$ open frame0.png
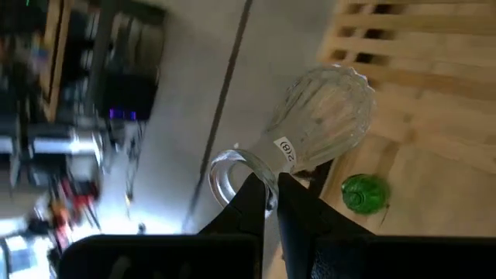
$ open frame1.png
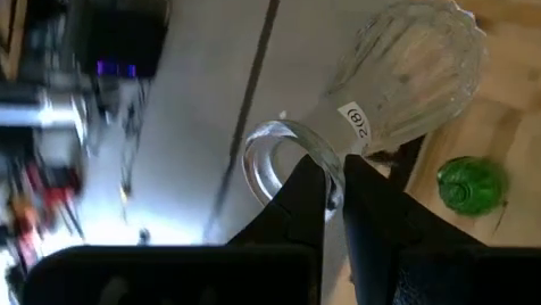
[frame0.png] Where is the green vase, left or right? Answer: Right.
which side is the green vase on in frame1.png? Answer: Right.
